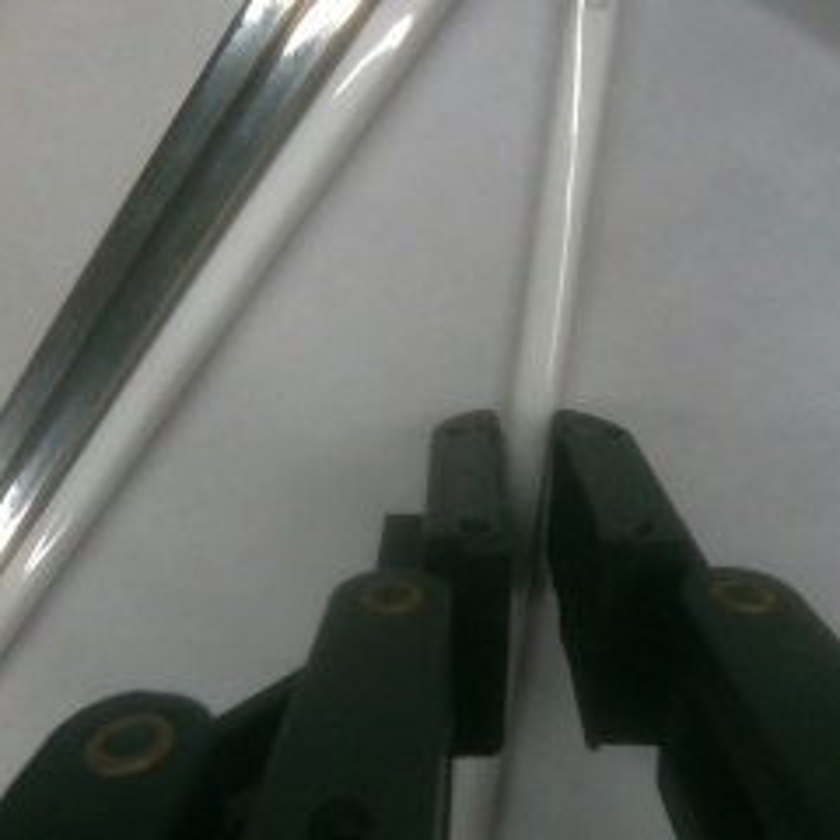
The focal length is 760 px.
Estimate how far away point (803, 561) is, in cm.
11.0
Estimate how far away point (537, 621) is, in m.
0.10
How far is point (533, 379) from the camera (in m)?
0.11
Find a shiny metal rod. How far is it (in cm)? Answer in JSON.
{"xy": [281, 47], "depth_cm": 10.9}
